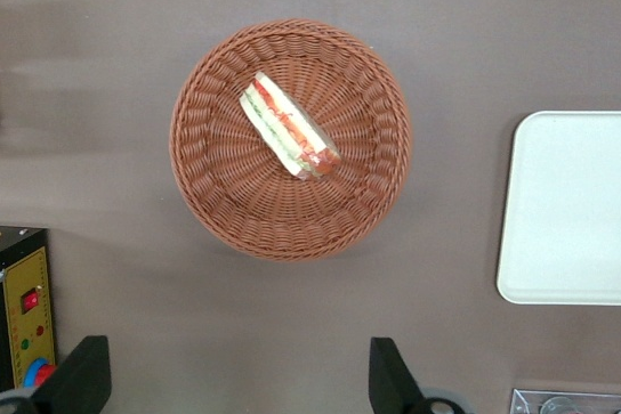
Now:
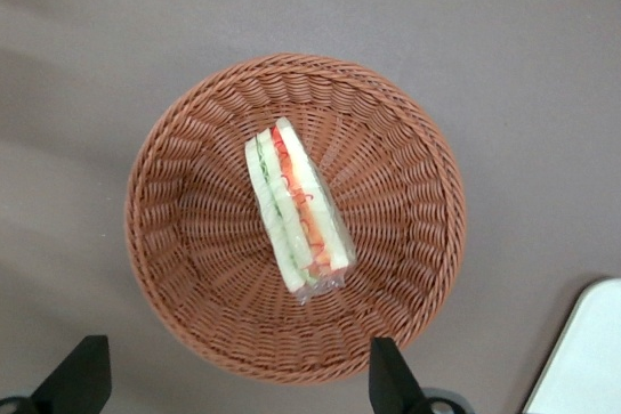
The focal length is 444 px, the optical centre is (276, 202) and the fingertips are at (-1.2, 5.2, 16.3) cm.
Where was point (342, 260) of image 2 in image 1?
[322, 145]
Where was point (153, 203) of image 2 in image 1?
[190, 160]
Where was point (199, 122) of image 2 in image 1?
[203, 94]
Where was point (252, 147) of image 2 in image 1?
[244, 99]
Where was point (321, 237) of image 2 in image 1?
[304, 136]
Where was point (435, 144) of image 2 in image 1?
[366, 54]
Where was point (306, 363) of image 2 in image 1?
[329, 239]
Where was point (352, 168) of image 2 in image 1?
[318, 92]
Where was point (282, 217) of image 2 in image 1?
[276, 133]
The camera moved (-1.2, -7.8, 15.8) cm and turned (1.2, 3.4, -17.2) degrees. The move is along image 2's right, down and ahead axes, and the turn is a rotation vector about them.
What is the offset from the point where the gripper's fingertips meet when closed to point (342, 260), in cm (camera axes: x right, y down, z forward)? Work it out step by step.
Match in image 1: (322, 145)
Lens distortion: small
With the camera's turn undone = (322, 145) rotated by (-1.2, -3.4, 17.2) degrees = (309, 167)
Shift in y = 167 − 260 = -93 px
Pixels from centre = 167 − 202 = -35 px
Depth = (focal length × move down − pixels from centre × move ahead) ÷ shift = (444 × (-7.8) − (-35) × 15.8) ÷ (-93) = (-3463.2 − (-553)) ÷ (-93) = -2910.2 ÷ (-93) = 31.3 cm
Right of the camera = (x − centre x) × depth ÷ focal length = (342 − 276) × 31.3 ÷ 444 = 4.7 cm
Down from the camera = (y − centre y) × depth ÷ focal length = (260 − 202) × 31.3 ÷ 444 = 4.1 cm
From the fingertips = (right, down, depth) − fingertips = (4.7, 4.1, 31.3) − (-1.2, 5.2, 16.3) = (5.9, -1.1, 15.0) cm
Between the fingers? no
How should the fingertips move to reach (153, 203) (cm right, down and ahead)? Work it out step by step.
Match in image 1: (190, 160)
Lens distortion: small
With the camera's turn undone = (190, 160) rotated by (-1.2, -3.4, 17.2) degrees = (178, 141)
Shift in y = 141 − 203 = -62 px
Pixels from centre = 141 − 202 = -61 px
Depth = (focal length × move down − pixels from centre × move ahead) ÷ shift = (444 × (-7.8) − (-61) × 15.8) ÷ (-62) = (-3463.2 − (-963.8)) ÷ (-62) = -2499.4 ÷ (-62) = 40.3 cm
Right of the camera = (x − centre x) × depth ÷ focal length = (153 − 276) × 40.3 ÷ 444 = -11.2 cm
Down from the camera = (y − centre y) × depth ÷ focal length = (203 − 202) × 40.3 ÷ 444 = 0.1 cm
From the fingertips = (right, down, depth) − fingertips = (-11.2, 0.1, 40.3) − (-1.2, 5.2, 16.3) = (-10.0, -5.1, 24.0) cm
Between the fingers? no
